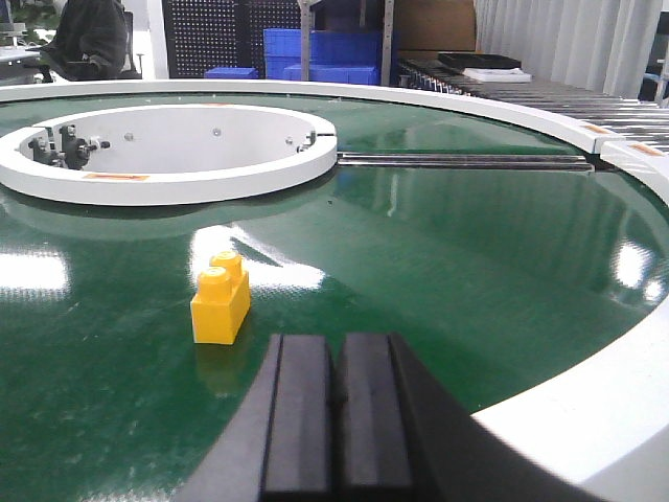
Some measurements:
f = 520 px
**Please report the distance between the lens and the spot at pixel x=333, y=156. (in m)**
I'd say 0.890 m.

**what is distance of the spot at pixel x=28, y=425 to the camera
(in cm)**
I'd say 33.1 cm.

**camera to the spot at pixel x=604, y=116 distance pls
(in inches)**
About 65.2 in from the camera.

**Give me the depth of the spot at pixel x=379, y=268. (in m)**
0.544 m or so.

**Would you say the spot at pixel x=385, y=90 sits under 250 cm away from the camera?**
yep

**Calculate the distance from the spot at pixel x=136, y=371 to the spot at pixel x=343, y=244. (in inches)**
It's about 11.1 in.

